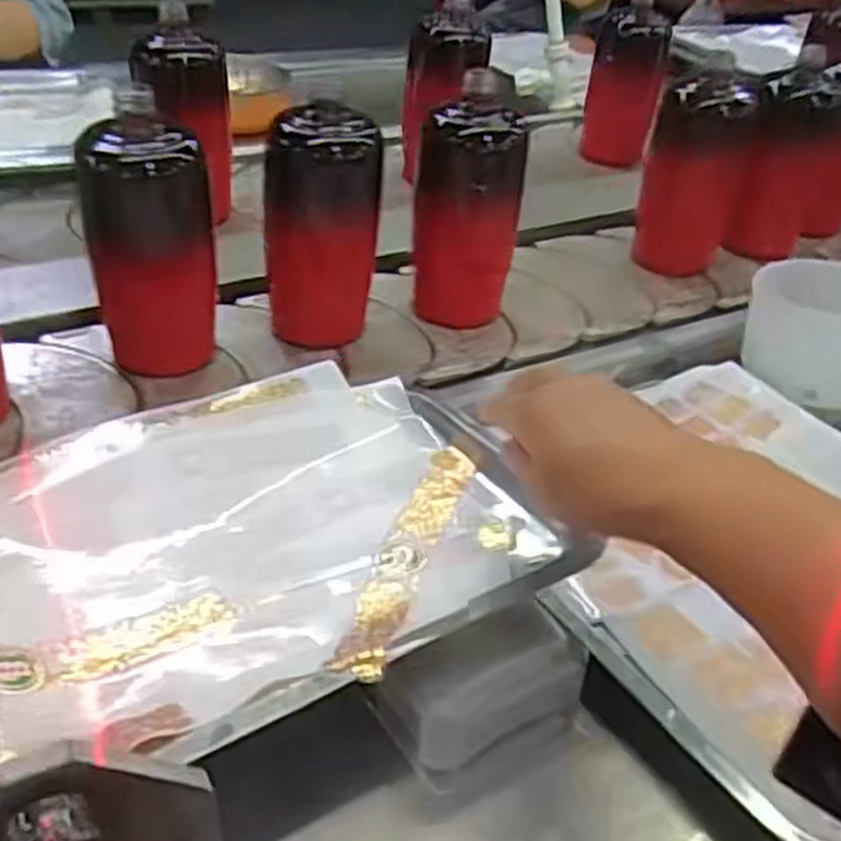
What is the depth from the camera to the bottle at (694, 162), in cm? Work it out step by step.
Edges: (719, 72), (667, 277)
Actual size across the view ≈ 20.0 cm
Size in pixels = √((719 − 667)² + (277 − 72)²) = 211 px
Focal length ≈ 880 px
Distance from the camera = focal length × actual size / size in pixels = 880 × 20.0 / 211 = 83.4 cm
